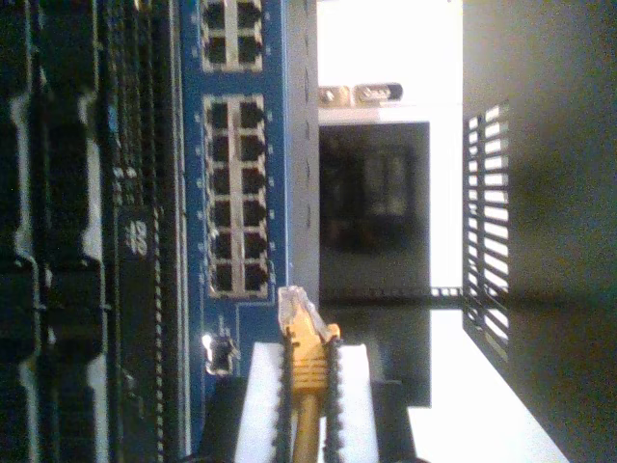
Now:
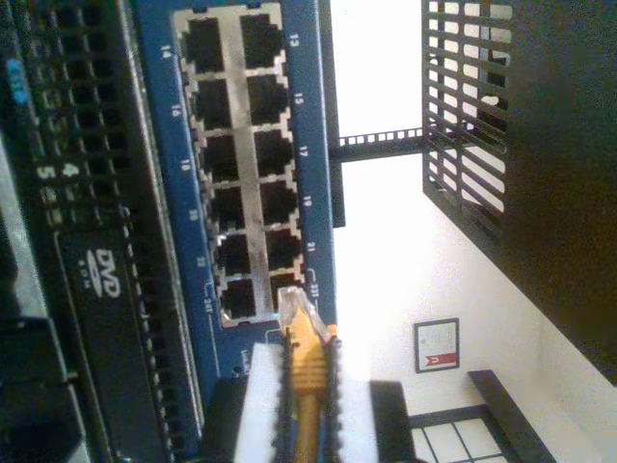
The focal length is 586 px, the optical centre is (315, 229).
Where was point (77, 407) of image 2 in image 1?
[106, 330]
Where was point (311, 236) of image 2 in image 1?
[273, 238]
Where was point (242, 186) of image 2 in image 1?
[231, 200]
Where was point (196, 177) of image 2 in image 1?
[204, 192]
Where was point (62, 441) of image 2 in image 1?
[92, 351]
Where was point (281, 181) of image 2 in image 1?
[256, 201]
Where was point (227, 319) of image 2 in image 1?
[212, 291]
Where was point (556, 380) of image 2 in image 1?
out of view
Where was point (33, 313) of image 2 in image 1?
[92, 255]
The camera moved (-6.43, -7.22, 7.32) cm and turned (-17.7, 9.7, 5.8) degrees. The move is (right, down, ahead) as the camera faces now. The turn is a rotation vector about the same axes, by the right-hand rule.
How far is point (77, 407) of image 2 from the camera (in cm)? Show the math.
In image 1: (106, 330)
Lens distortion: small
Without the rotation = (106, 330) rotated by (17.7, -9.7, -5.8) degrees = (-9, 175)
Parallax in y = 175 - 407 = -232 px
Pixels from centre = 175 - 229 = -54 px
Depth = (focal length * move down - pixels from centre * move ahead) / parallax = (586 * (-7.22) - (-54) * 7.32) / (-232) = (-4230.92 - (-395.28)) / (-232) = -3835.64 / (-232) = 16.5 cm
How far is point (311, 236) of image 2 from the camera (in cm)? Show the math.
In image 1: (273, 238)
Lens distortion: small
Without the rotation = (273, 238) rotated by (17.7, -9.7, -5.8) degrees = (158, 59)
Parallax in y = 59 - 236 = -177 px
Pixels from centre = 59 - 229 = -170 px
Depth = (focal length * move down - pixels from centre * move ahead) / parallax = (586 * (-7.22) - (-170) * 7.32) / (-177) = (-4230.92 - (-1244.4)) / (-177) = -2986.52 / (-177) = 16.9 cm
